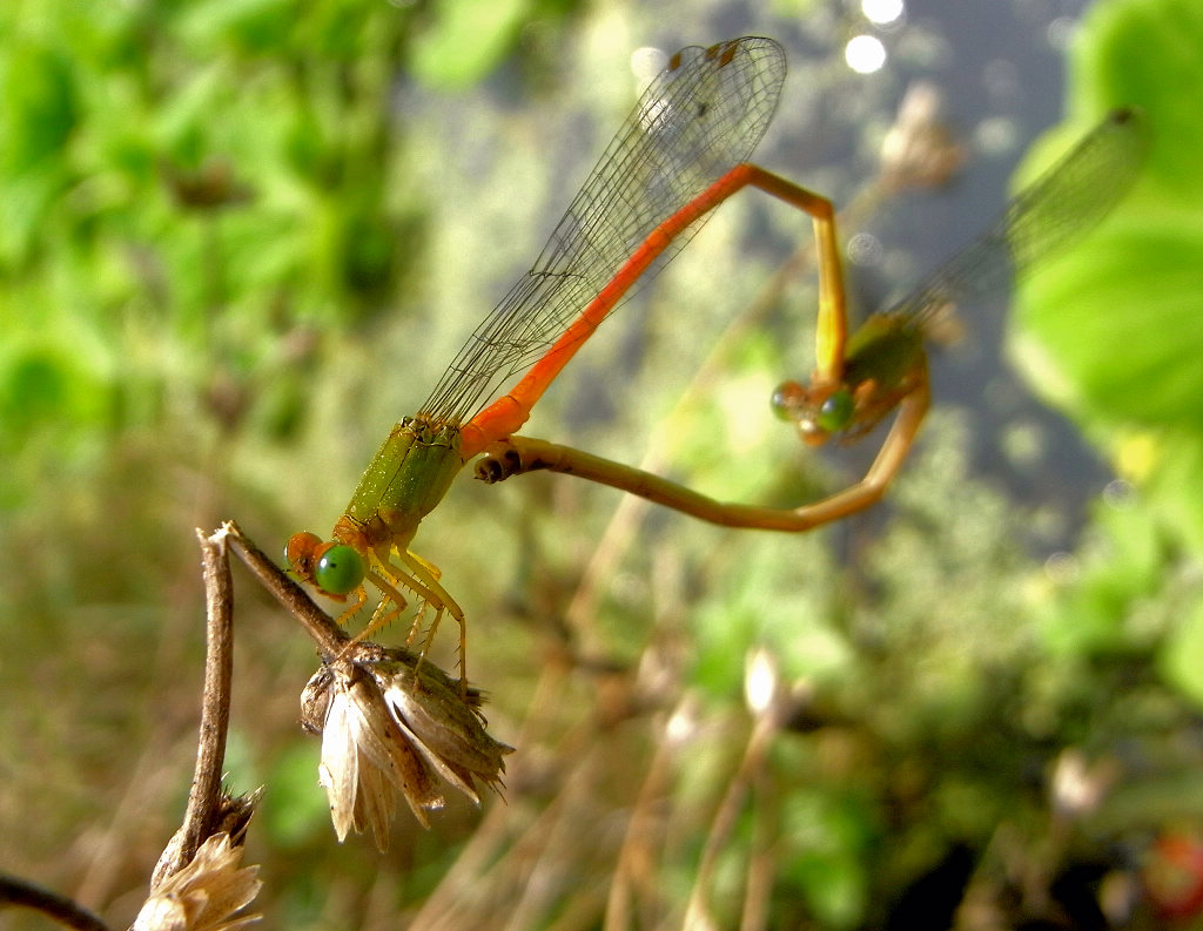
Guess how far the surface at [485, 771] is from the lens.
Roughly 4.9 centimetres
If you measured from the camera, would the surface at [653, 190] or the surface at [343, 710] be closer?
The surface at [343, 710]
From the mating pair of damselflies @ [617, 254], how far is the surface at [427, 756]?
Roughly 3.2 centimetres
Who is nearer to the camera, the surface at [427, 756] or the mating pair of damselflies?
The surface at [427, 756]
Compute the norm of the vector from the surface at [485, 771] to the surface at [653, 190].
Roughly 3.8 centimetres
